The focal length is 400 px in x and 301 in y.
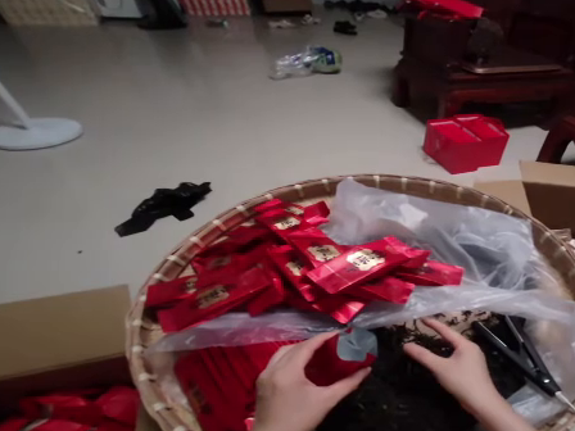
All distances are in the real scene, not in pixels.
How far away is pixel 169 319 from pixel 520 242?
0.53 m

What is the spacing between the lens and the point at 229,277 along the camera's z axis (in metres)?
0.62

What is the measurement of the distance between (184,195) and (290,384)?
1.32 metres

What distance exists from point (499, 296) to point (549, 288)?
6.79 inches

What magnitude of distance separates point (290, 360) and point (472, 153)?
148.9cm

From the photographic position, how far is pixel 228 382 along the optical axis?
1.643ft

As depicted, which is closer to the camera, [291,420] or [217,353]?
[291,420]

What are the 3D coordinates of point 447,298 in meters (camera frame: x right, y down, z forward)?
(0.205, 0.142, 0.478)

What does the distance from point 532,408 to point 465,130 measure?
153.0cm

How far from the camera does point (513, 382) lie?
0.45 metres

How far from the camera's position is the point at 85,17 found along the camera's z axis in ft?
13.86

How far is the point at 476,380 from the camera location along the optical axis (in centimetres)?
36.9

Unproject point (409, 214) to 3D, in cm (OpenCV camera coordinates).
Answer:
(17.4, -0.3, 55.4)

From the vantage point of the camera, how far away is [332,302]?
508mm

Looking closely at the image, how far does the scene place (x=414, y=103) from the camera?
213.3 centimetres

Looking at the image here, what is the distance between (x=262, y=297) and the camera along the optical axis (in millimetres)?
563

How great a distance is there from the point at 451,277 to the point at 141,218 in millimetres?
1257

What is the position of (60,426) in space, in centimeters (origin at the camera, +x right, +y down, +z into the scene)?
(-35.4, 46.2, 76.9)

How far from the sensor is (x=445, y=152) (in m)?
1.60
